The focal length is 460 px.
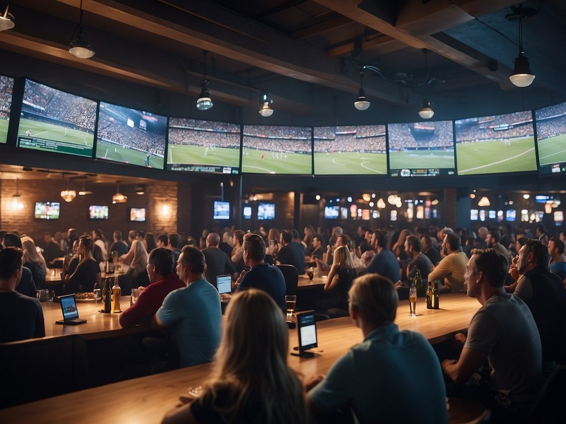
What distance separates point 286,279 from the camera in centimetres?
654

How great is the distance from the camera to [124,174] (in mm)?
11613

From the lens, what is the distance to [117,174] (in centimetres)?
1146

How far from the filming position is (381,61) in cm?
1051

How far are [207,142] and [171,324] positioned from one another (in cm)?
803

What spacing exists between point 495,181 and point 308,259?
757 centimetres

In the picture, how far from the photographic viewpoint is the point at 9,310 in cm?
313

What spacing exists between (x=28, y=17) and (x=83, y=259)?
420cm

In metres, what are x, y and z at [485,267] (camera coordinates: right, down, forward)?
(1.24, 0.34, 2.84)

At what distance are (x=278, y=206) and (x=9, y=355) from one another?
15093 mm

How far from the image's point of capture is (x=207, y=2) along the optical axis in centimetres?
705

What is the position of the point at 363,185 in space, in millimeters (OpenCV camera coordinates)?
(2634, -862, 15226)

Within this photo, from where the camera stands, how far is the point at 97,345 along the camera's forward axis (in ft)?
14.6

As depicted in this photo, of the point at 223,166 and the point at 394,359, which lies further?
the point at 223,166

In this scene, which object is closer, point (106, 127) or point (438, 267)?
point (438, 267)

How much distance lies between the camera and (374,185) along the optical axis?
598 inches

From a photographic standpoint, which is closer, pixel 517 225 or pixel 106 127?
pixel 106 127

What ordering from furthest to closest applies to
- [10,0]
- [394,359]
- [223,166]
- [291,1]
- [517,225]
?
[517,225]
[223,166]
[291,1]
[10,0]
[394,359]

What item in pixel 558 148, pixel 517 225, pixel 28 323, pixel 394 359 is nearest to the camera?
pixel 394 359

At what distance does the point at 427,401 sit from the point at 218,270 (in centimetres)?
591

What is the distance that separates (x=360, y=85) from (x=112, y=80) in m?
5.82

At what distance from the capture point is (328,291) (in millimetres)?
7169

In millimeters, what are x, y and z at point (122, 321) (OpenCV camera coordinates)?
(-1250, 858, 3623)
